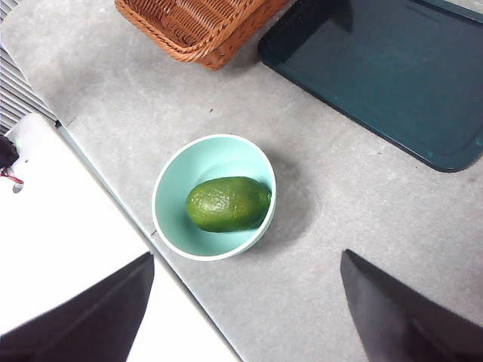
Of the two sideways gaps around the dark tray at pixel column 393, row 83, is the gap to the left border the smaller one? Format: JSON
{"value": "no"}
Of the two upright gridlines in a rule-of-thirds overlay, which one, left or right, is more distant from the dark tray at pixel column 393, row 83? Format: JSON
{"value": "left"}
